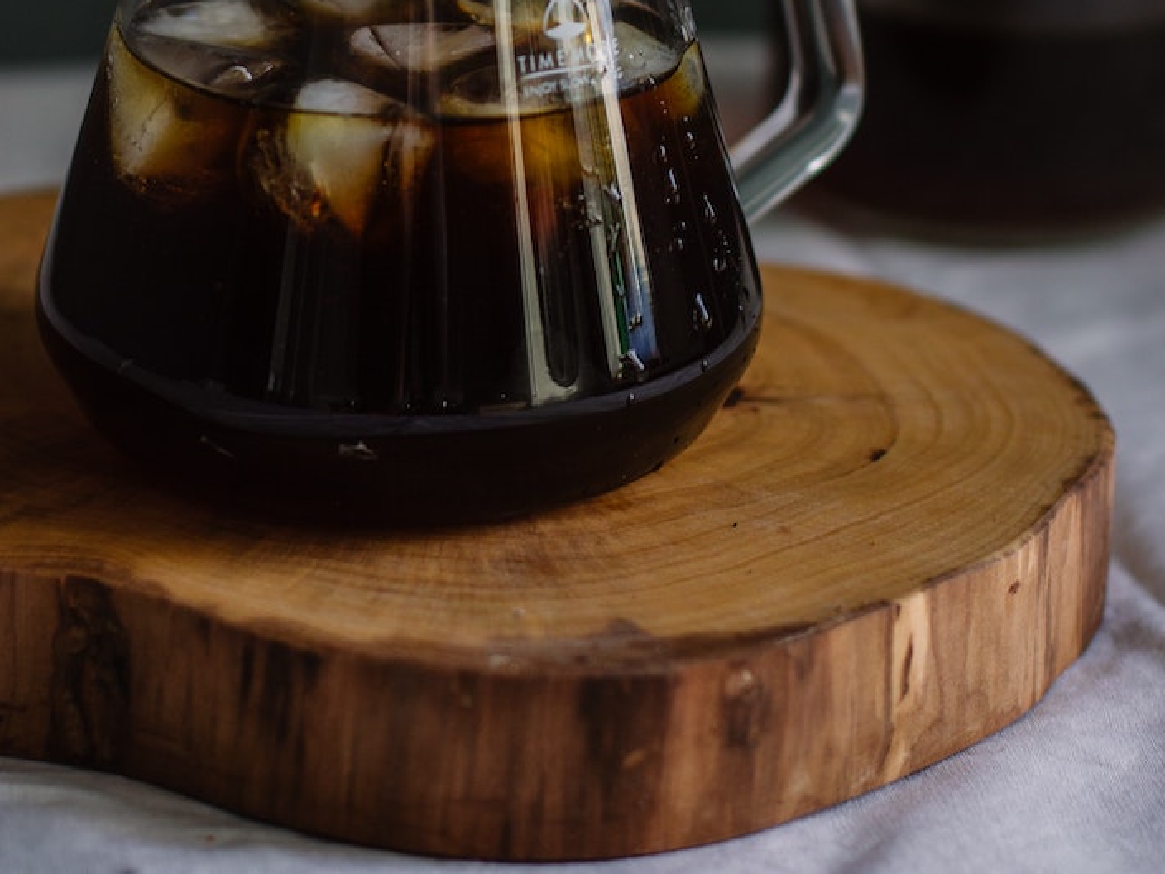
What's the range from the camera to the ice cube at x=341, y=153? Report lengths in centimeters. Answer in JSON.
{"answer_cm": 41.1}
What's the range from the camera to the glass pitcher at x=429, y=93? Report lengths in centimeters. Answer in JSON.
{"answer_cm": 41.2}
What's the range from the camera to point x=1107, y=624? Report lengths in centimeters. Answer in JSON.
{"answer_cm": 49.0}
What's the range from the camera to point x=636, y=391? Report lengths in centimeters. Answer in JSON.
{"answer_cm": 42.7}
